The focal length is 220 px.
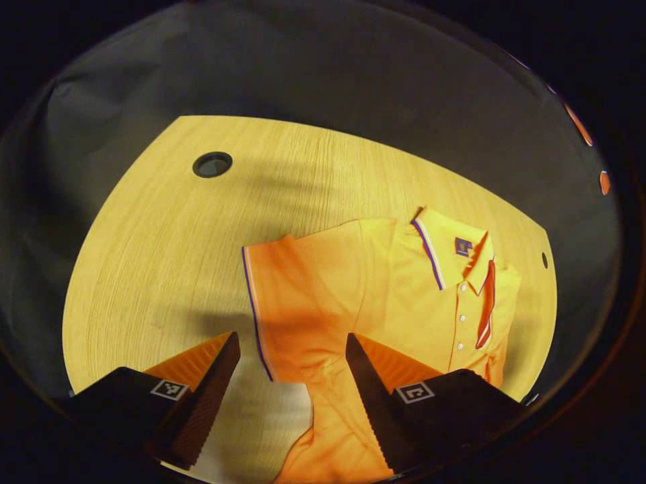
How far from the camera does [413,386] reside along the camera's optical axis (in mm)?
72

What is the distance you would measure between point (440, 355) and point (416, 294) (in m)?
0.101

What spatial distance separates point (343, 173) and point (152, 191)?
0.883ft

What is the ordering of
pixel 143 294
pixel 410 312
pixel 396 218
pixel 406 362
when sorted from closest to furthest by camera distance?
pixel 406 362 → pixel 143 294 → pixel 410 312 → pixel 396 218

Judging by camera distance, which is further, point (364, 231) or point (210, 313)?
point (364, 231)

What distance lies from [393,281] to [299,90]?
1.078 ft

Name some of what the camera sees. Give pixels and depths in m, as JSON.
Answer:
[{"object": "orange shirt", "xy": [396, 296], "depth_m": 0.228}, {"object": "wooden bench", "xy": [161, 222], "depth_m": 0.200}]

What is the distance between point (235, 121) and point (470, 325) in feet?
1.717

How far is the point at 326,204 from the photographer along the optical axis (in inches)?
10.31

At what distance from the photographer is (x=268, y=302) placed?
0.192 m

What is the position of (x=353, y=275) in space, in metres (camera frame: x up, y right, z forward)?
(-0.041, 0.033, 0.226)

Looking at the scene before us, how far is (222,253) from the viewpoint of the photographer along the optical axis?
0.671 ft

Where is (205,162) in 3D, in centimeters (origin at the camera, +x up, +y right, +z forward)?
(13.0, -16.1, 25.1)

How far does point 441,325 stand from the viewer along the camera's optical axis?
0.733 feet

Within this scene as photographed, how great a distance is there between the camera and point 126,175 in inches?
8.31

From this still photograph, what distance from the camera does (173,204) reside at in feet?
0.701

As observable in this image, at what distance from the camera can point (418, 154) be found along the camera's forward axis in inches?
14.43

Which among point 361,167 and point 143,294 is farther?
point 361,167
